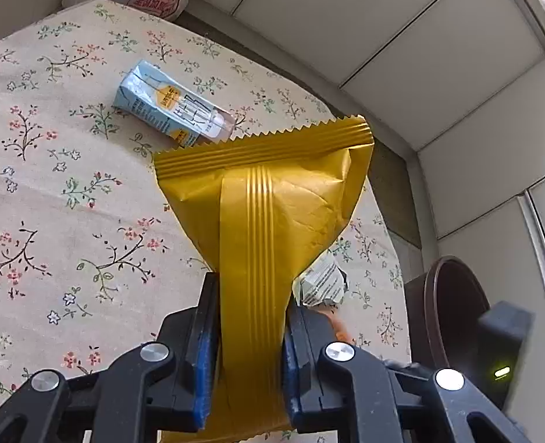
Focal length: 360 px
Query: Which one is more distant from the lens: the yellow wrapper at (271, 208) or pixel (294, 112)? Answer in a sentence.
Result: Depth comparison of the yellow wrapper at (271, 208) and pixel (294, 112): the farther is pixel (294, 112).
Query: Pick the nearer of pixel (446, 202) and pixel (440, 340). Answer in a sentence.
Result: Out of pixel (446, 202) and pixel (440, 340), closest to the camera is pixel (440, 340).
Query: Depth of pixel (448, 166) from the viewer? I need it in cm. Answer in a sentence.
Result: Looking through the camera, pixel (448, 166) is about 109.0 cm away.
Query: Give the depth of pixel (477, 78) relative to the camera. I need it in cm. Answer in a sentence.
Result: Pixel (477, 78) has a depth from the camera of 95.9 cm.
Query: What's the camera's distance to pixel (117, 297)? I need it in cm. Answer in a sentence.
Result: Seen from the camera, pixel (117, 297) lies at a depth of 24.7 cm.
